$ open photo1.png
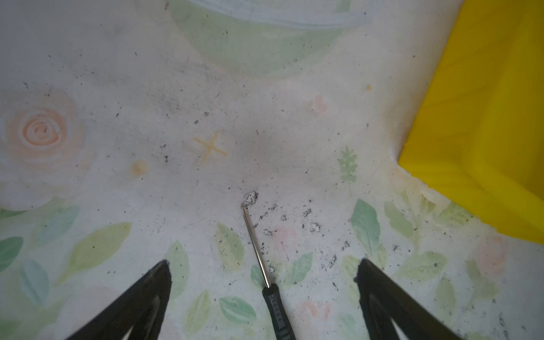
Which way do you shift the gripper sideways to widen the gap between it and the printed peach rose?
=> right
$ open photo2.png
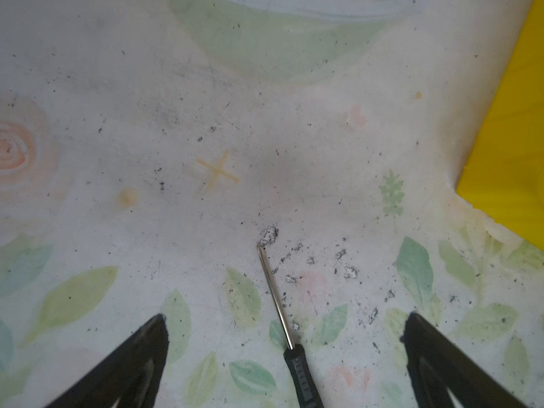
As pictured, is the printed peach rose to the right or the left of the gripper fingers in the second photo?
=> left
